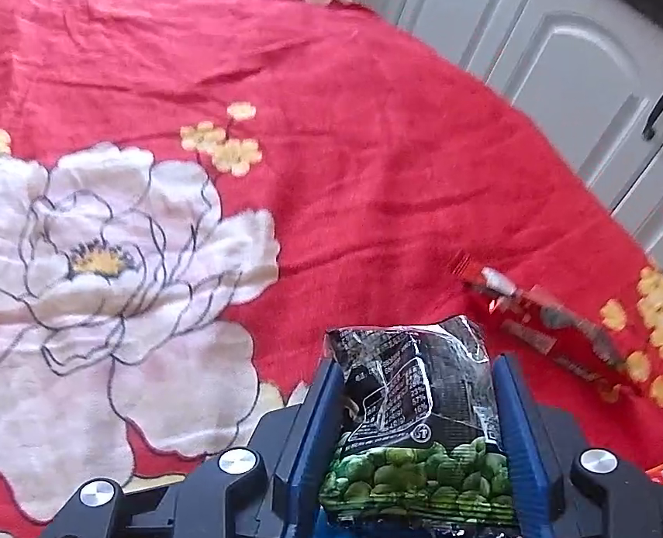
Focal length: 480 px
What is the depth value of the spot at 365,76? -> 32.7 cm
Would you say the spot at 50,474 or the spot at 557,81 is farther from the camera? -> The spot at 557,81
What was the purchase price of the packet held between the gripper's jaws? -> The price of the packet cannot be determined from this photo.
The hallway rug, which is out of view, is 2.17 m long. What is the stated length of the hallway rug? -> 2.17 m
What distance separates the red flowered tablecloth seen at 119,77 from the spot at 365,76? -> 17.3 cm
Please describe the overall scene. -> A gripper with dark and blue jaws holds a small packet with a black upper part and a picture of green peas on it. Beneath it lies a red cloth printed with a large pale flower and small yellow blossoms, with a shiny red packet lying on the right. White panelled cabinet doors are visible in the upper right corner.
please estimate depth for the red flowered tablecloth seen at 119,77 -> 25.8 cm
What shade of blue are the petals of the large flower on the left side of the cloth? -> The petals are white, not blue.
